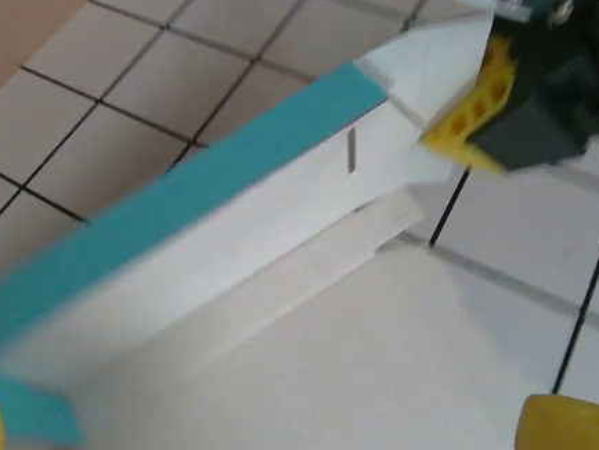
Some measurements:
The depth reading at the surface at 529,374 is 34 centimetres.
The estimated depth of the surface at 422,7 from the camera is 50 centimetres.
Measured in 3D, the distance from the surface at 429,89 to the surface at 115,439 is 27 centimetres.
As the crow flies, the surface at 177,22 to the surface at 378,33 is 19 centimetres.
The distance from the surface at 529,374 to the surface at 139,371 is 24 centimetres.
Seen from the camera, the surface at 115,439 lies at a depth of 33 centimetres.
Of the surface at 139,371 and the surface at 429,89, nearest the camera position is the surface at 429,89.
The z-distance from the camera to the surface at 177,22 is 50 centimetres.
